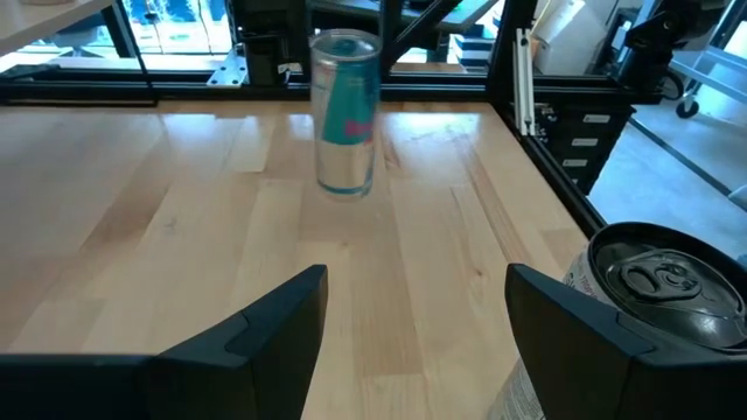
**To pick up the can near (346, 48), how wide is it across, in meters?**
0.049 m.

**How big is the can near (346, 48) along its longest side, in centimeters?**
14.5 cm.

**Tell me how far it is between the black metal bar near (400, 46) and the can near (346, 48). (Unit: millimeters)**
300 mm.

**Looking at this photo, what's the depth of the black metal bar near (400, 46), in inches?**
21.1 in.

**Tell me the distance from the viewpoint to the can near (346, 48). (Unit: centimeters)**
26.6 cm.

